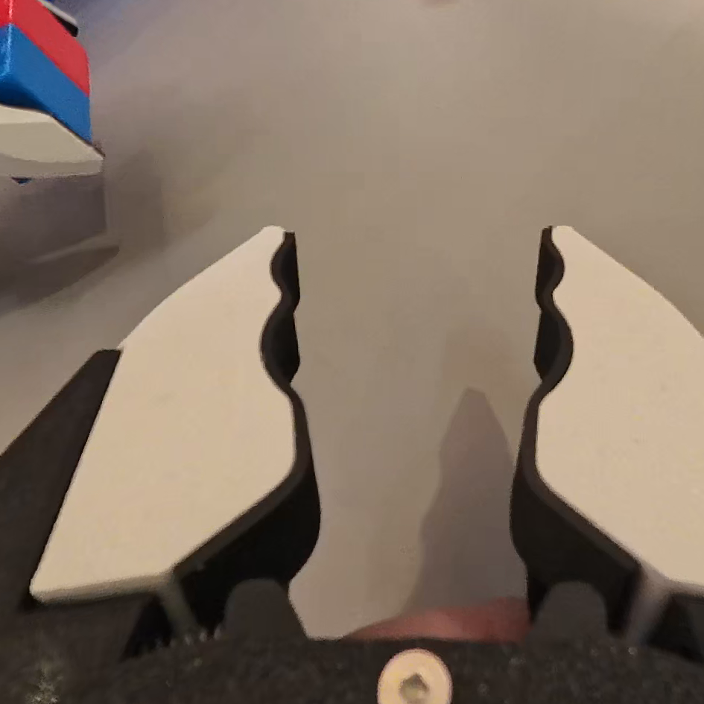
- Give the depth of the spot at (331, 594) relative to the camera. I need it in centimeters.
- 18.0 cm.
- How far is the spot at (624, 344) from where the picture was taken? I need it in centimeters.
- 8.8 cm.
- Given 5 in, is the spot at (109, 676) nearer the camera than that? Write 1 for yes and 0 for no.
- 1
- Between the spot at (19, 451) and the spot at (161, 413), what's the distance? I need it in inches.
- 0.7 in.
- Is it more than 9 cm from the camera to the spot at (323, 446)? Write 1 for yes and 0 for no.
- 1
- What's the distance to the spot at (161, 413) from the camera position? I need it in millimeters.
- 85 mm.
